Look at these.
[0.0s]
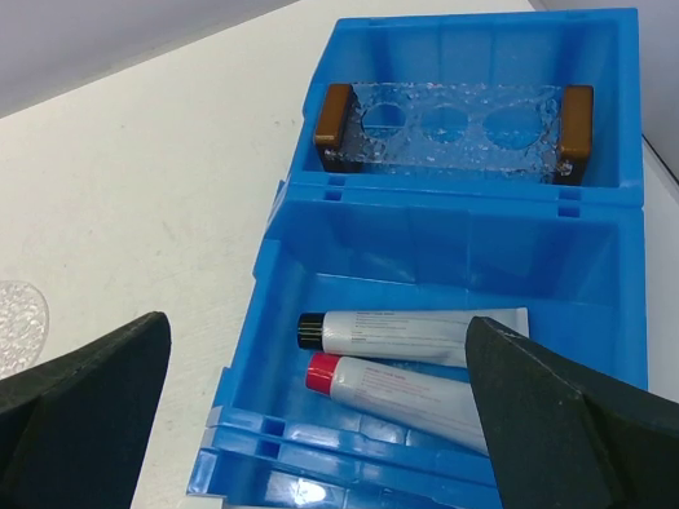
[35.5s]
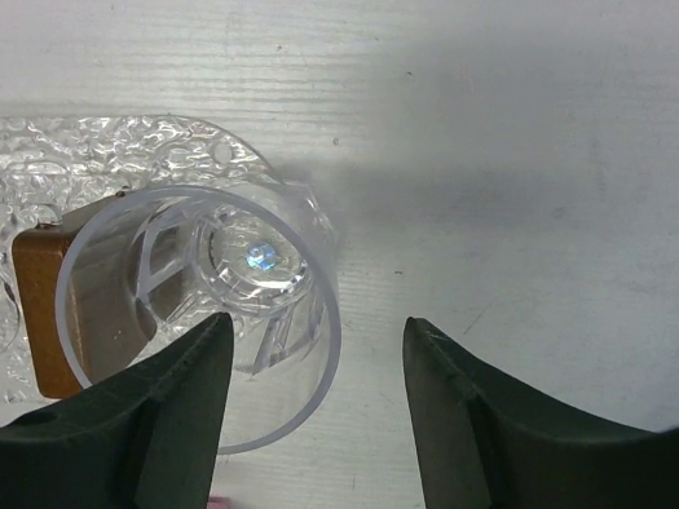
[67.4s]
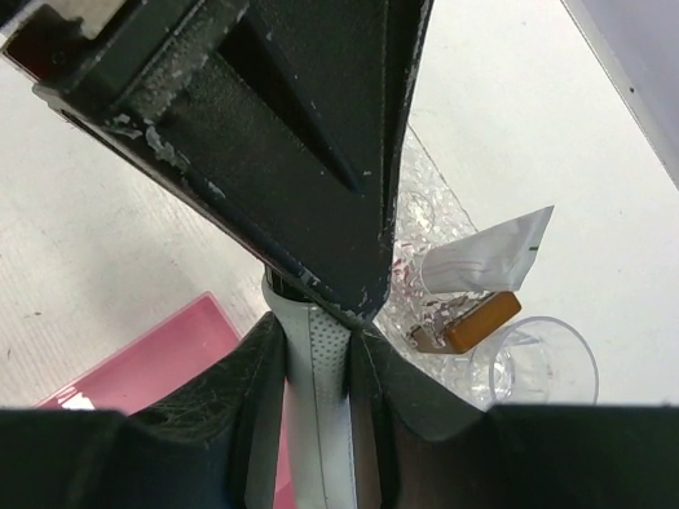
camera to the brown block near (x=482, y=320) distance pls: 34.7 cm
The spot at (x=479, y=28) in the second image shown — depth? 20.1 cm
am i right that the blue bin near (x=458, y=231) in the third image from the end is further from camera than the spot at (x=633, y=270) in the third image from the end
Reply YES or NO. YES
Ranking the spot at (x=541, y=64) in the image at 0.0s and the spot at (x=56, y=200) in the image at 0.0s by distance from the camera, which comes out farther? The spot at (x=56, y=200) in the image at 0.0s
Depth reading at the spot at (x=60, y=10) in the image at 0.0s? 55.8 cm
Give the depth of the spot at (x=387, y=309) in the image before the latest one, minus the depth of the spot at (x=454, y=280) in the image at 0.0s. -13.9 cm
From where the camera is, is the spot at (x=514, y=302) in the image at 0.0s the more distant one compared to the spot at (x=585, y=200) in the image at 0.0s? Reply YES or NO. YES
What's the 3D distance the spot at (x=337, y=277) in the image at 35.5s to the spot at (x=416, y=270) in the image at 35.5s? 3.6 cm
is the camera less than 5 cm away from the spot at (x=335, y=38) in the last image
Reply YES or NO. NO
